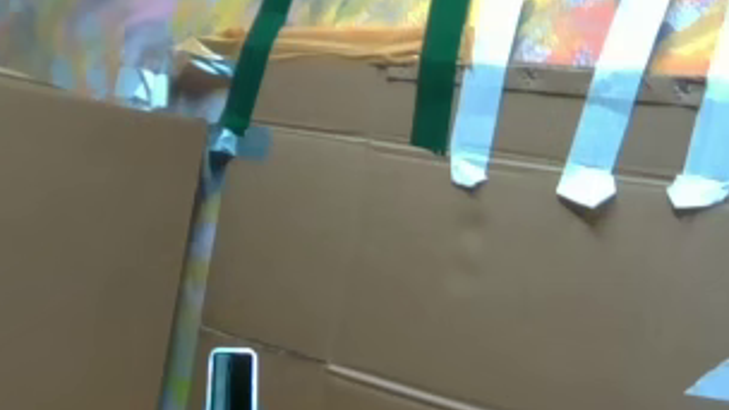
> Determine whether the spot at 92,193 is located at a distance greater than 0.35 meters from the camera. Yes or no?
yes
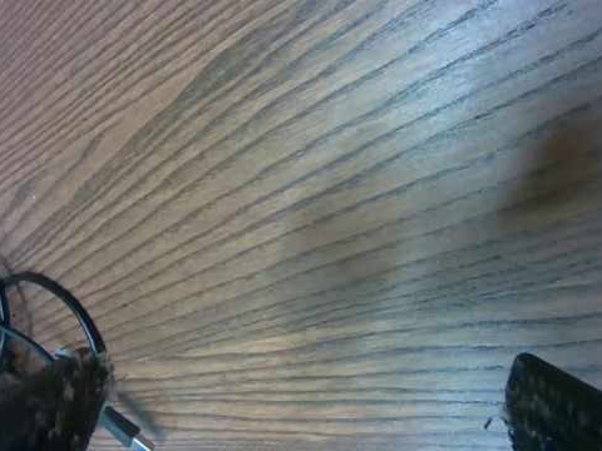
> Determine whether the spot at 448,392 is located at a distance greater than 0.39 meters from the camera. Yes or no?
no
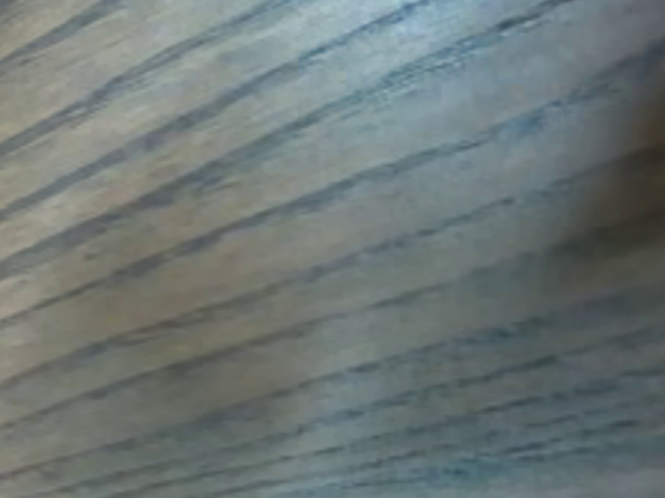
> Determine whether the spot at 305,260 is located at a distance greater than 0.1 meters from the camera. Yes or no?
yes
